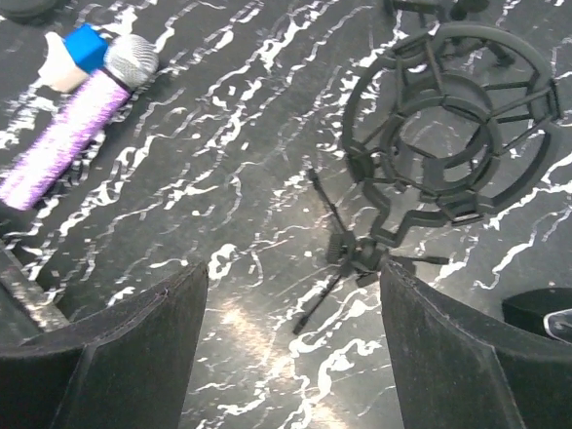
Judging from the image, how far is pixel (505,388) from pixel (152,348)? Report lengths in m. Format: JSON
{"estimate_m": 0.077}

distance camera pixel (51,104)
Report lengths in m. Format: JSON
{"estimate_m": 0.474}

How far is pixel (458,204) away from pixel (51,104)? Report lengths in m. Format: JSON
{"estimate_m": 0.488}

